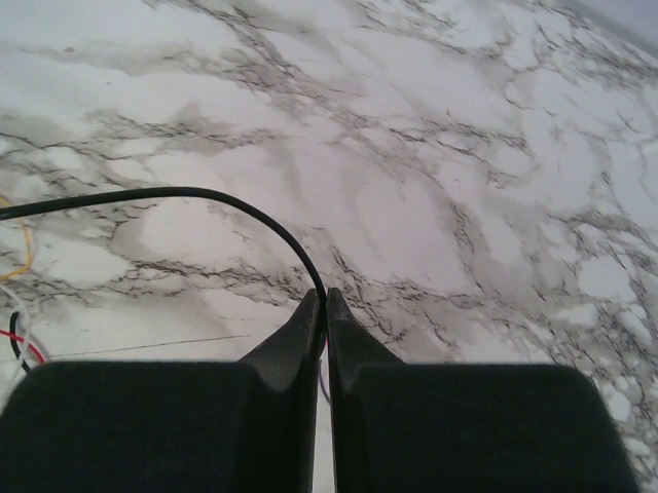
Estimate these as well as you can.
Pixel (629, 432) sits 30.6 centimetres from the camera.
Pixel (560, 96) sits 36.8 centimetres from the camera.
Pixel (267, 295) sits 26.2 centimetres from the camera.
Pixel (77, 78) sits 26.2 centimetres from the camera.
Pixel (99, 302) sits 23.6 centimetres from the camera.
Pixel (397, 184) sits 30.4 centimetres from the camera.
